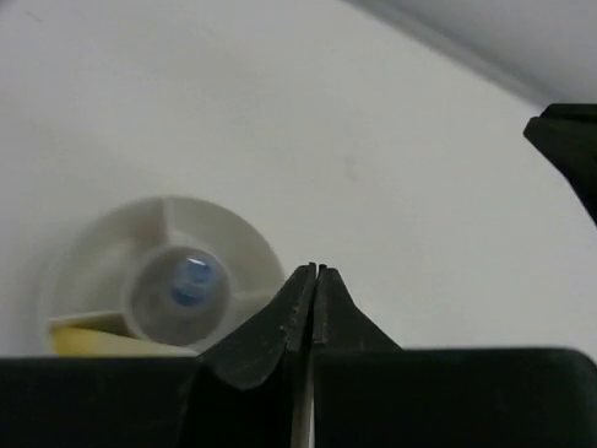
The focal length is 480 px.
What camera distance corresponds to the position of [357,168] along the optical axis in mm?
495

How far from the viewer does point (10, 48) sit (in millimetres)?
424

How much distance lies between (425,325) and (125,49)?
38.6 centimetres

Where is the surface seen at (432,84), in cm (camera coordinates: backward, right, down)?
(-57.5, 16.4, -17.1)

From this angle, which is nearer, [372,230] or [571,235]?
[372,230]

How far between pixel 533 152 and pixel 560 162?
1.460 ft

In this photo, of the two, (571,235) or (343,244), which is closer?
(343,244)

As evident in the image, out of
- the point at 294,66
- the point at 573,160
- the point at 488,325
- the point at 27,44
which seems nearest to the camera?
the point at 573,160

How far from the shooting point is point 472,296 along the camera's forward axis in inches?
19.11

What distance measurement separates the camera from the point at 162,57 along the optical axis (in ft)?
1.535

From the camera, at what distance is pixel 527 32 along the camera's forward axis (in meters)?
0.625

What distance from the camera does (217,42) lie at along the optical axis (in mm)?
494

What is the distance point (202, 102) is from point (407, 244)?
0.803ft

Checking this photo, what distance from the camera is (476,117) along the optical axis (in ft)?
1.902

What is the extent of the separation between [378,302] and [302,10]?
1.119 feet

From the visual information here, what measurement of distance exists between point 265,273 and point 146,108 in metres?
0.208

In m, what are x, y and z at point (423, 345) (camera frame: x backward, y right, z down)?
(-0.449, 0.119, 0.115)

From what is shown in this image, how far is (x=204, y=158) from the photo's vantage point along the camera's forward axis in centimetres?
44.5

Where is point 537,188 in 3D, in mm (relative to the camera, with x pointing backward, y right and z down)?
(-571, 296, -44)

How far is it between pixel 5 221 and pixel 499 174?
1.635 ft

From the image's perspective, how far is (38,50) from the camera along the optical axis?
0.431 meters

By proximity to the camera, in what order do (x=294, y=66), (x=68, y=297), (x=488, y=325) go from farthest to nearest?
(x=294, y=66), (x=488, y=325), (x=68, y=297)

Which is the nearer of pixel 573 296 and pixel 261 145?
pixel 261 145
